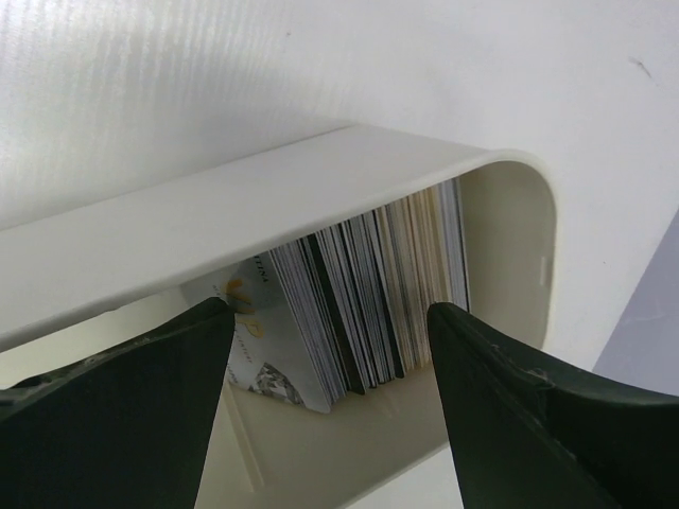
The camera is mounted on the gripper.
Prompt: Find the depth of the white tray at pixel (x=265, y=202). [mm]
Response: 109 mm

Prompt: Find the depth of the spot at pixel (x=393, y=136). [mm]
Response: 146 mm

Prompt: Find the depth of the spot at pixel (x=431, y=120). [mm]
Response: 191 mm

Prompt: Find the depth of the spot at pixel (x=36, y=48). [mm]
Response: 122 mm

